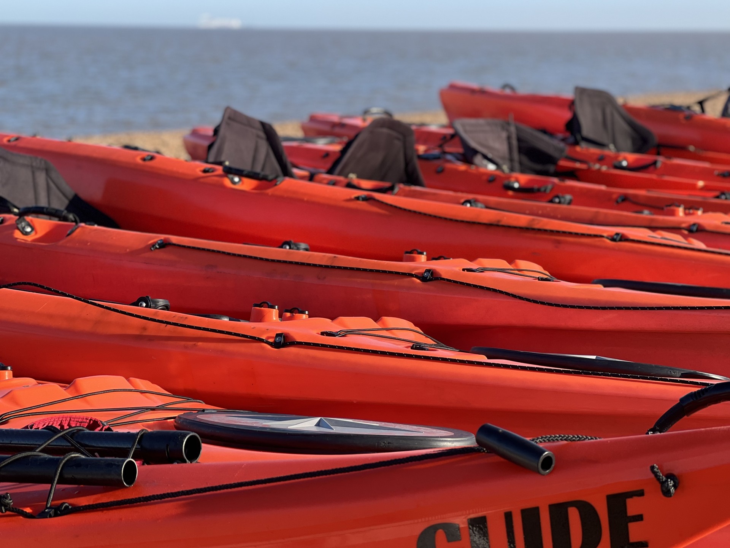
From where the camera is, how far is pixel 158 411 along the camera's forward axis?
18.7ft

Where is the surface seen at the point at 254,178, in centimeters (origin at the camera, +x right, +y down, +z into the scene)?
(-62, -53, 907)

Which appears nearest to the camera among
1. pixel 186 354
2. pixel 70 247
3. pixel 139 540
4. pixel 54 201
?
pixel 139 540

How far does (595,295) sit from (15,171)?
3.72 metres

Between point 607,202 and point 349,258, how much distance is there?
3978 millimetres

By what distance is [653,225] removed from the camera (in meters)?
8.92

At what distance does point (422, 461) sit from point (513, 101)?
13.1m

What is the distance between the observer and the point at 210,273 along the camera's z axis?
7387 mm

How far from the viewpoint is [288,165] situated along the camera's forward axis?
10312mm

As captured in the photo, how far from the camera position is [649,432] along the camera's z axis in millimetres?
3928

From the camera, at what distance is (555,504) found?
3.50 m

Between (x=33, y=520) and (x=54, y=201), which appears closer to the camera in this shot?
(x=33, y=520)

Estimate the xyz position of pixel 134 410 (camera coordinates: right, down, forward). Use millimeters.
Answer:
(-801, 474, 5621)

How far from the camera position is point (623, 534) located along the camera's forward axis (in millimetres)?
3490

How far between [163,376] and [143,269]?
1.38 metres

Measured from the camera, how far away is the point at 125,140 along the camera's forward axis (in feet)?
87.6

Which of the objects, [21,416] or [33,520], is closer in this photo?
[33,520]

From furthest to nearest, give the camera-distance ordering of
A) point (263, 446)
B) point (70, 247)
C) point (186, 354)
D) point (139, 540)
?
1. point (70, 247)
2. point (186, 354)
3. point (263, 446)
4. point (139, 540)

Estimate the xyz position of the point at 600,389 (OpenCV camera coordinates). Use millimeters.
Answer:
(798, 389, 5488)

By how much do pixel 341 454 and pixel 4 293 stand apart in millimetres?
2849

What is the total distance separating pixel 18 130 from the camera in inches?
1234

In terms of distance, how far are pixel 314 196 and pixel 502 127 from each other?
4.86 meters

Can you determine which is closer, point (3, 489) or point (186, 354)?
point (3, 489)
